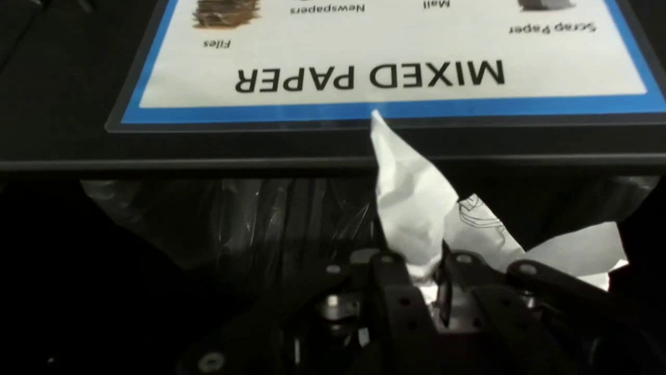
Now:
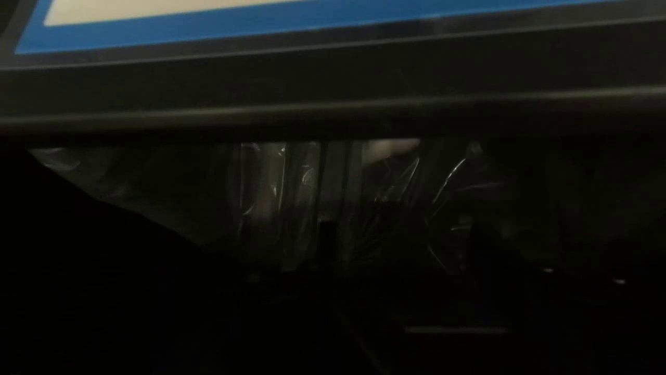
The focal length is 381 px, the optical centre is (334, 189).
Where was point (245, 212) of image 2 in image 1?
[224, 244]
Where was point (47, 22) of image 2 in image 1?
[140, 105]
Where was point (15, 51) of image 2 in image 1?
[121, 121]
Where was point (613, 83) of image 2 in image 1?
[442, 154]
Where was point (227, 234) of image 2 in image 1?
[208, 262]
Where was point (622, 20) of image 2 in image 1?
[448, 125]
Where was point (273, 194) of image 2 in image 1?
[247, 230]
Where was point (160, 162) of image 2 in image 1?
[166, 197]
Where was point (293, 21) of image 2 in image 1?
[291, 115]
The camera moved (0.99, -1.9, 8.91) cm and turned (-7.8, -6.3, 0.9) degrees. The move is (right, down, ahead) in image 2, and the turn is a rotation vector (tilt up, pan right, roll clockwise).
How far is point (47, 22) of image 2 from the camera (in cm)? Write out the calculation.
Match in image 1: (140, 105)
Lens distortion: small
With the camera's turn undone = (140, 105) rotated by (7.8, 6.3, -0.9) degrees = (182, 57)
Parallax in x = 182 - 47 = 135 px
Pixels from centre = 182 - 334 = -152 px
Depth = (focal length * move right - pixels from centre * move ahead) / parallax = (381 * 0.99 - (-152) * 8.91) / 135 = (377.19 - (-1354.32)) / 135 = 1731.51 / 135 = 12.8 cm
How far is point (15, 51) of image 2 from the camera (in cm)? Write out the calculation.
Match in image 1: (121, 121)
Lens distortion: small
With the camera's turn undone = (121, 121) rotated by (7.8, 6.3, -0.9) degrees = (166, 74)
Parallax in x = 166 - 15 = 151 px
Pixels from centre = 166 - 334 = -168 px
Depth = (focal length * move right - pixels from centre * move ahead) / parallax = (381 * 0.99 - (-168) * 8.91) / 151 = (377.19 - (-1496.88)) / 151 = 1874.07 / 151 = 12.4 cm
